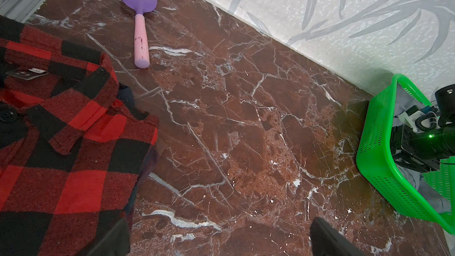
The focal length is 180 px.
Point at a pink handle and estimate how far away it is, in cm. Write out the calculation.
Position in the image: (141, 36)
Edges: (139, 14), (142, 68)
Span in pixels = √((142 − 139)² + (68 − 14)²) = 54 px
Physical span ≈ 10.6 cm
Distance from the camera = focal length × physical span ÷ span in pixels = 180 × 10.6 ÷ 54 = 35.3 cm
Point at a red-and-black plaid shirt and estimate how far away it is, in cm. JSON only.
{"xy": [53, 143], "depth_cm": 19.0}
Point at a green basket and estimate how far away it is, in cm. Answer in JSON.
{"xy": [376, 164], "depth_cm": 42.8}
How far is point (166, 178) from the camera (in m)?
0.295
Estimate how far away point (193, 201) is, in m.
0.300
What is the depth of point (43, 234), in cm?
15.9
